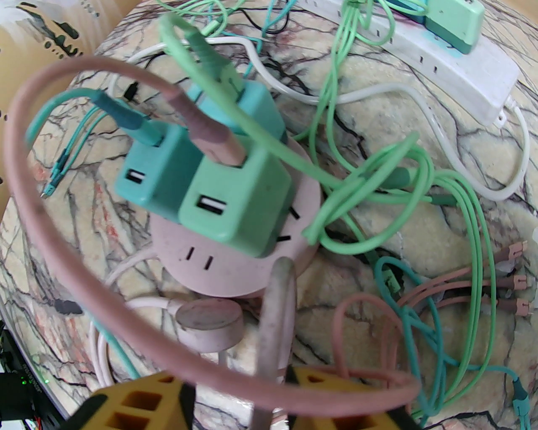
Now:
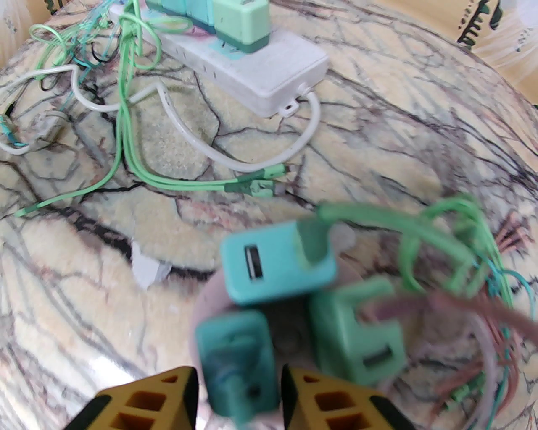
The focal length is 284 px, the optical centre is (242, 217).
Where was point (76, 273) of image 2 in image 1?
[322, 304]
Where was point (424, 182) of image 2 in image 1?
out of view
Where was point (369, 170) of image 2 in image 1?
out of view
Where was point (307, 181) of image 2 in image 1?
[530, 188]
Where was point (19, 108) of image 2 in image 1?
[145, 89]
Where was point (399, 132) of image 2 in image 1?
out of view
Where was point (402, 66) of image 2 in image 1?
out of view
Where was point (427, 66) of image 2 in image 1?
out of view
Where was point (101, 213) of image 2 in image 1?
[352, 224]
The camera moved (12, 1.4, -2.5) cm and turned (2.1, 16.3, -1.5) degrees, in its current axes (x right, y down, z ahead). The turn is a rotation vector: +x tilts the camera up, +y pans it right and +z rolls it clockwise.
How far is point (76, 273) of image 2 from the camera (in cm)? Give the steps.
Same point in image 1: (322, 304)
Lens distortion: too large to triangulate
Depth ≈ 17.5 cm
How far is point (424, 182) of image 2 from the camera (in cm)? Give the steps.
Same point in image 1: out of view, so can't triangulate
Depth ≈ 18.1 cm
